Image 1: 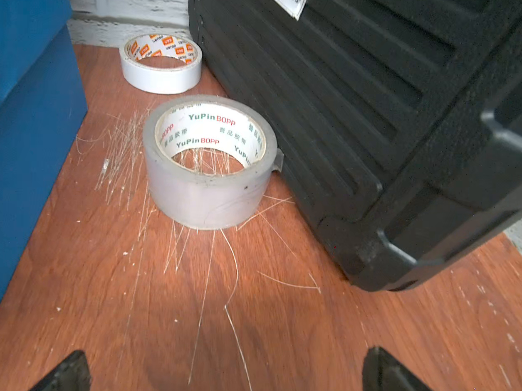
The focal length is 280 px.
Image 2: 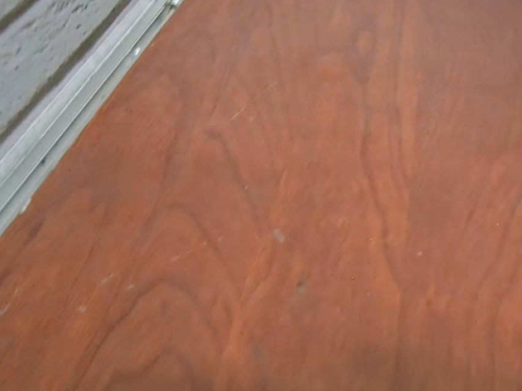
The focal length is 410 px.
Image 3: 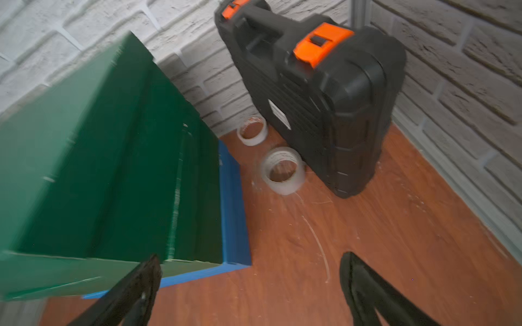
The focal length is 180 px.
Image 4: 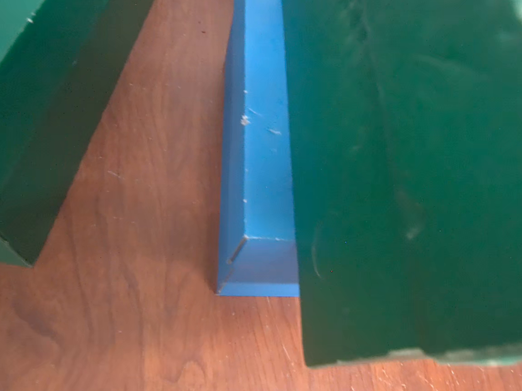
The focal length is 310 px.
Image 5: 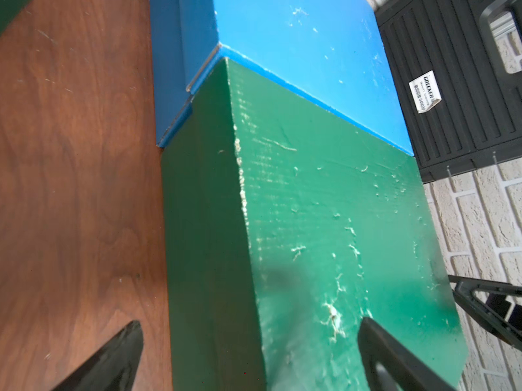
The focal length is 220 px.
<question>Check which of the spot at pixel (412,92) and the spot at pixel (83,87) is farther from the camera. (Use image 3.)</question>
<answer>From the camera's viewpoint, the farther of the spot at pixel (412,92) and the spot at pixel (83,87) is the spot at pixel (412,92).</answer>
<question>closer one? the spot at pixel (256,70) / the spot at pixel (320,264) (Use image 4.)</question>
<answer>The nearer to the camera, of the spot at pixel (256,70) and the spot at pixel (320,264), is the spot at pixel (320,264).</answer>
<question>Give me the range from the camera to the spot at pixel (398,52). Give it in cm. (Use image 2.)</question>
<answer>By my estimate, the spot at pixel (398,52) is 26.2 cm from the camera.</answer>
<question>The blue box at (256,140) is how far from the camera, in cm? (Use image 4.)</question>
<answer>Relative to the camera, the blue box at (256,140) sits at a depth of 17.6 cm.</answer>
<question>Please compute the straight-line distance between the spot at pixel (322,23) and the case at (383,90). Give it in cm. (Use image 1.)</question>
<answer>In the real scene, the spot at pixel (322,23) and the case at (383,90) are separated by 5.7 cm, point to point.</answer>
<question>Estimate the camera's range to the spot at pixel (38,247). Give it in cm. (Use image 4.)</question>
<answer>From where the picture was taken, the spot at pixel (38,247) is about 23.2 cm away.</answer>
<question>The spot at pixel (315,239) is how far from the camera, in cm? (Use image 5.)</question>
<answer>The spot at pixel (315,239) lies at roughly 13.0 cm from the camera.</answer>
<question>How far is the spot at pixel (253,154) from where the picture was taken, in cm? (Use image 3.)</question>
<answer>The image puts the spot at pixel (253,154) at a depth of 51.9 cm.</answer>
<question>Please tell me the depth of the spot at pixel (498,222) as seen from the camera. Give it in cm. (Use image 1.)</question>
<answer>Seen from the camera, the spot at pixel (498,222) lies at a depth of 12.9 cm.</answer>
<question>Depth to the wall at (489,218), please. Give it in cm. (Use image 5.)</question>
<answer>From where the picture was taken, the wall at (489,218) is about 58.0 cm away.</answer>
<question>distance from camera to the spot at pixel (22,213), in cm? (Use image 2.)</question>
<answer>Seen from the camera, the spot at pixel (22,213) lies at a depth of 23.3 cm.</answer>
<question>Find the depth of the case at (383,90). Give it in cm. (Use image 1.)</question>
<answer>The range from the camera to the case at (383,90) is 13.8 cm.</answer>
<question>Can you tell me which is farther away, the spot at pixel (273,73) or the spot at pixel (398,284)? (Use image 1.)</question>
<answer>Of the spot at pixel (273,73) and the spot at pixel (398,284), the more remote from the camera is the spot at pixel (273,73).</answer>
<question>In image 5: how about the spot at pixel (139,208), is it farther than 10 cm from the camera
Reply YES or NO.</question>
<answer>YES</answer>
